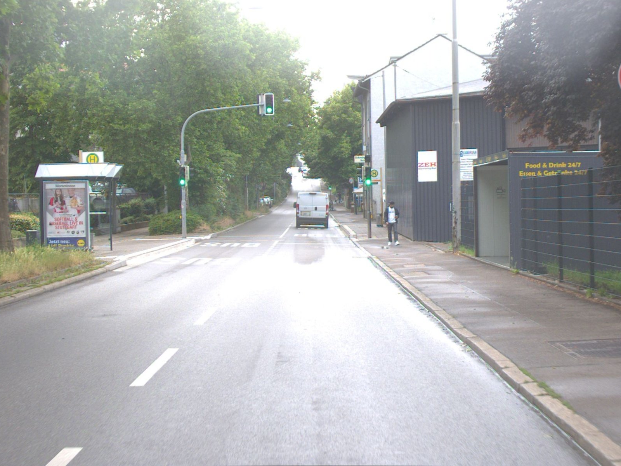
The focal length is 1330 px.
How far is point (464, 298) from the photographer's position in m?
21.0

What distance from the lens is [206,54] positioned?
6417 cm

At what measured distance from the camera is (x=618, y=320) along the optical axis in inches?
631

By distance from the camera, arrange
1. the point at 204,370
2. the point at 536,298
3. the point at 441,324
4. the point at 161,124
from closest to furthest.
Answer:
1. the point at 204,370
2. the point at 441,324
3. the point at 536,298
4. the point at 161,124

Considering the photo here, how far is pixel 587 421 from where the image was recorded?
9.28 metres

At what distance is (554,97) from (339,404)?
10.6 meters

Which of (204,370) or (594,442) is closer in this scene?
(594,442)

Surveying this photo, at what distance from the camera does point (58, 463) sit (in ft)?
26.5

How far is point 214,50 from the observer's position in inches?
2508

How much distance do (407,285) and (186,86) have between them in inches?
1672

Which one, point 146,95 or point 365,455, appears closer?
point 365,455

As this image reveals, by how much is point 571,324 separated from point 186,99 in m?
51.2

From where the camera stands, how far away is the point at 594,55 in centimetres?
1917

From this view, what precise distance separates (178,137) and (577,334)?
52.6 meters

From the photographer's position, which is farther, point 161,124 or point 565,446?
point 161,124

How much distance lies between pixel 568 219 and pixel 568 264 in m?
2.88

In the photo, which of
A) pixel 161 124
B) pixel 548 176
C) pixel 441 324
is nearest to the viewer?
pixel 441 324

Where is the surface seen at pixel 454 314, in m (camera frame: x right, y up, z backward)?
(2.01, -1.13, -18.59)

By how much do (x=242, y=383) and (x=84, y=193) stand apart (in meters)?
28.5

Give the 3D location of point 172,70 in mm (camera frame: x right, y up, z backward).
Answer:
(-6861, 8031, -66413)

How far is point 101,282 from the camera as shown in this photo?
86.7 ft

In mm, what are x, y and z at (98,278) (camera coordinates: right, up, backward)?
(-4485, -958, -28216)

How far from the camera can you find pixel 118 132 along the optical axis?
65.4m
